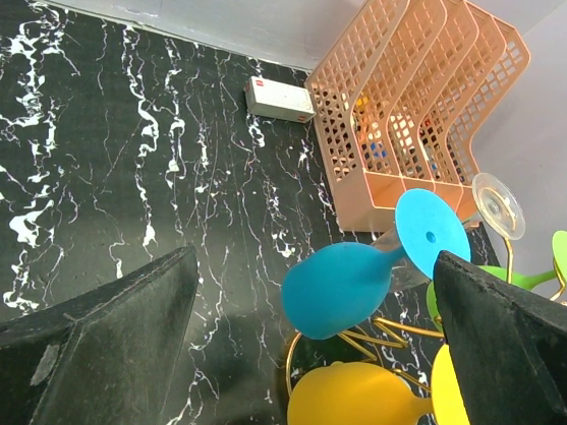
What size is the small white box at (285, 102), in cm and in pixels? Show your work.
Real size ≈ 12.0 cm
Edges: (245, 93), (313, 109)
Apparent size = √((313 − 245)² + (109 − 93)²) = 70 px
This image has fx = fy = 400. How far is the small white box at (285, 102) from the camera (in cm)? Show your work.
Depth = focal length × real size ÷ apparent size = 400 × 12.0 ÷ 70 = 68.6 cm
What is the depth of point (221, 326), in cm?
48.3
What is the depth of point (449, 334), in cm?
13.0
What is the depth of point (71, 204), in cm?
45.4
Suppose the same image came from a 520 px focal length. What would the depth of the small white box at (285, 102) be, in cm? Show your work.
Depth = focal length × real size ÷ apparent size = 520 × 12.0 ÷ 70 = 89.1 cm
